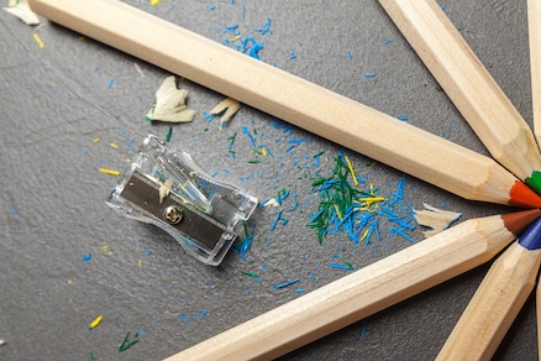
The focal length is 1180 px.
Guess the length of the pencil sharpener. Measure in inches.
0.9
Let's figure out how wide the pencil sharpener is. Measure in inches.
0.5
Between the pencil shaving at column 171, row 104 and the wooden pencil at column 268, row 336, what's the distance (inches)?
1.9
